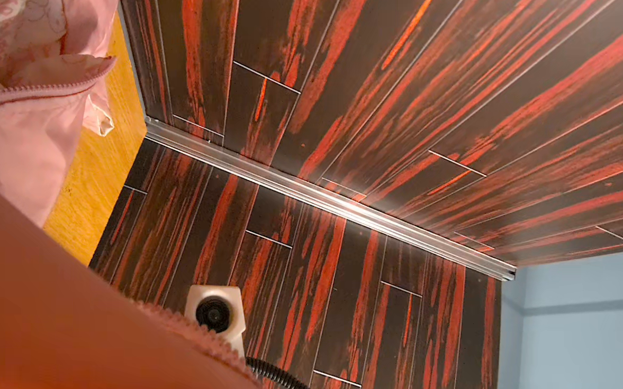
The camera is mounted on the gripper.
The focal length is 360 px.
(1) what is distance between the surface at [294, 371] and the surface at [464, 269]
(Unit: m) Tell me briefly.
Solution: About 0.495 m, straight-line.
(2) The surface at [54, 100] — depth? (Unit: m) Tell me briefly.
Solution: 0.248 m or so.
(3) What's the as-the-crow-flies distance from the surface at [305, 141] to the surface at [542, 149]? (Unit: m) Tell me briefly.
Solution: Approximately 0.362 m.
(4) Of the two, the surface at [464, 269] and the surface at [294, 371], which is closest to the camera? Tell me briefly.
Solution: the surface at [294, 371]
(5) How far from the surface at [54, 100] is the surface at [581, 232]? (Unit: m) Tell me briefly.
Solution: ~0.823 m
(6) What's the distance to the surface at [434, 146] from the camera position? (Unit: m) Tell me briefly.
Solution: Approximately 0.604 m.
